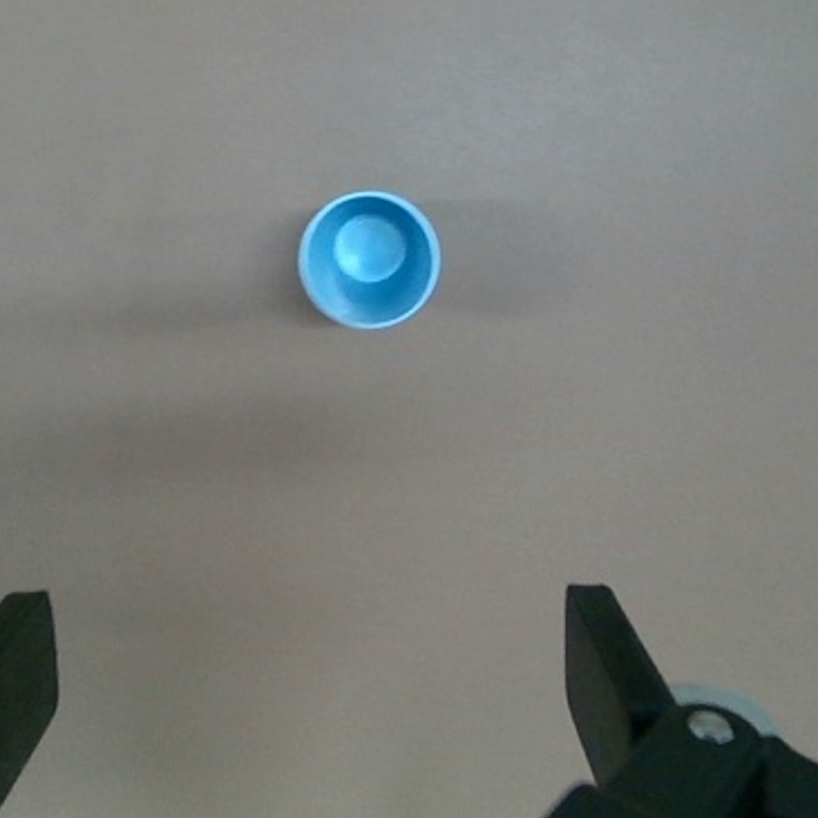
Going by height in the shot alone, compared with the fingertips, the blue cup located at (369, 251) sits higher.
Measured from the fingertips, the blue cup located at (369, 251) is 426 mm away.
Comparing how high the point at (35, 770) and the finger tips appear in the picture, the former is lower.
